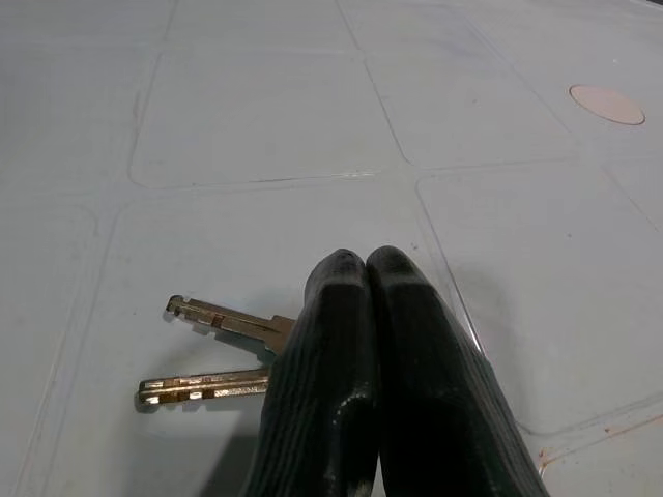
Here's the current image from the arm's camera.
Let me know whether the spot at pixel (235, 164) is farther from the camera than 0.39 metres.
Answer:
no
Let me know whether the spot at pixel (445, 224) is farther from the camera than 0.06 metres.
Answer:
yes
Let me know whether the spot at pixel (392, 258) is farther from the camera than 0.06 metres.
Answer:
yes
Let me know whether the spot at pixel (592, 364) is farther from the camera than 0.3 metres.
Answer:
no
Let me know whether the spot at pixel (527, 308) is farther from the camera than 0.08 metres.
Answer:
yes
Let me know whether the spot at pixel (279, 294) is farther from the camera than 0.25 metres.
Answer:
no
